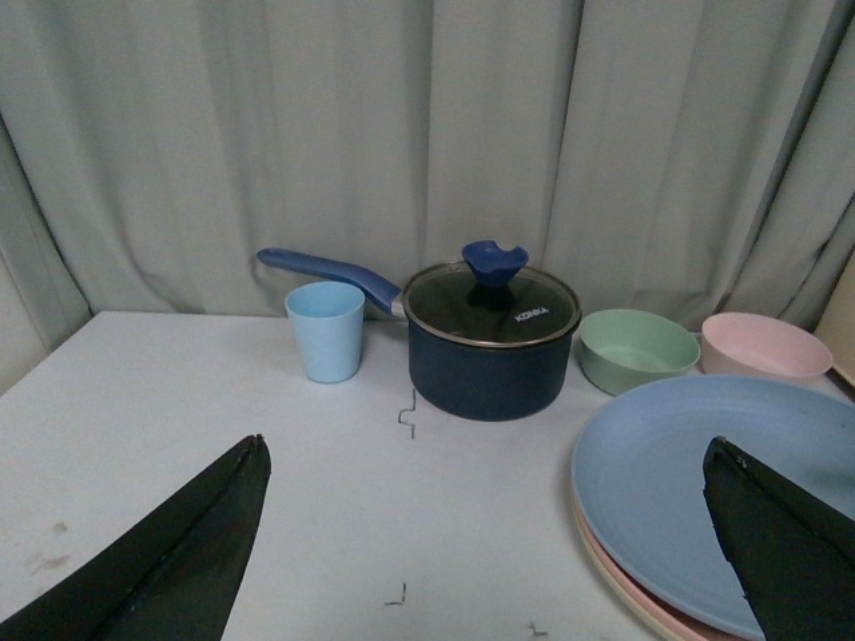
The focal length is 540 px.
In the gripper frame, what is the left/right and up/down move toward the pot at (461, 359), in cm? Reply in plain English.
It's 2.1 centimeters right and 18.5 centimeters down.
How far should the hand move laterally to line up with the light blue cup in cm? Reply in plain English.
About 10.0 centimeters left.
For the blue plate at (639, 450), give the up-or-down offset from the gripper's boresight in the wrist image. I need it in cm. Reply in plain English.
Around 24.4 centimeters down, I think.
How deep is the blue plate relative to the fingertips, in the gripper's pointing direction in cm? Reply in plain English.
25.9 centimeters or so.
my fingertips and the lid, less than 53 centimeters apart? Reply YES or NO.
YES
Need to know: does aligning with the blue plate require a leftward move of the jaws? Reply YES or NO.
NO
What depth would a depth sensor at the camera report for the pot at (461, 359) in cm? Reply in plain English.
46.2 centimeters, roughly.
